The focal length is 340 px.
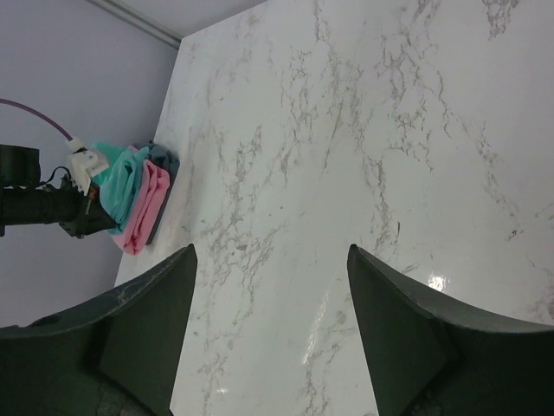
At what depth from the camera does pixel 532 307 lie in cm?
23.3

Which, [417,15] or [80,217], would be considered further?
[80,217]

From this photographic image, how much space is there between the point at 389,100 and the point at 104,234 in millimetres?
791

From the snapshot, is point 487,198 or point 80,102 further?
point 80,102

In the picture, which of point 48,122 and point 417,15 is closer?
point 417,15

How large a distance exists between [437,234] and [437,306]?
0.230 metres

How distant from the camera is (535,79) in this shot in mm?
259

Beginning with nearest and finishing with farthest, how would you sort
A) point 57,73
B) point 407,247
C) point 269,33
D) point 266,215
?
point 407,247 → point 266,215 → point 269,33 → point 57,73

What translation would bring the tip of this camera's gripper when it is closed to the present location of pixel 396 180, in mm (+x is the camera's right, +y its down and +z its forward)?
(120, -48, 180)

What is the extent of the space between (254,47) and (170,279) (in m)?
0.552

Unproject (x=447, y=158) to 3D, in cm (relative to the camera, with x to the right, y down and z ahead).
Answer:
(15.2, -4.5, 29.7)

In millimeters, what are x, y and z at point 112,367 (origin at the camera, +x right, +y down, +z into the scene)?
(-36, 35, 74)

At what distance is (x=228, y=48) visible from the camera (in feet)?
2.109

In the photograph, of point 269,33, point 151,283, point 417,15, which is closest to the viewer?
point 151,283

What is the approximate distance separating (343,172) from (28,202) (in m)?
0.474

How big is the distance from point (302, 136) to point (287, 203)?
8.9cm

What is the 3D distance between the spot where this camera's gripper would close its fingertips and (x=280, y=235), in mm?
287

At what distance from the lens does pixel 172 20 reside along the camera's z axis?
30.41 inches

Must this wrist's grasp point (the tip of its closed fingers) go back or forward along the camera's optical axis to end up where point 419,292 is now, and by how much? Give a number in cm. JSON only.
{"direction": "back", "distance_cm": 5.6}

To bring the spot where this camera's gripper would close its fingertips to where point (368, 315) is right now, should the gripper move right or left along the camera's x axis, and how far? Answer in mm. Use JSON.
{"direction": "right", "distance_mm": 35}

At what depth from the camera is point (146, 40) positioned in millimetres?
836

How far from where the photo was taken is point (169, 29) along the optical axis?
0.821m

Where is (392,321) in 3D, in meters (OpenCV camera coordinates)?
(0.033, 0.032, 0.095)

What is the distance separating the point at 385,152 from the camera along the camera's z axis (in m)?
0.345

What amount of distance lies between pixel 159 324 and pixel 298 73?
440 mm

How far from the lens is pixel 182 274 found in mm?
128

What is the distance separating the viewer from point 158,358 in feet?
0.336
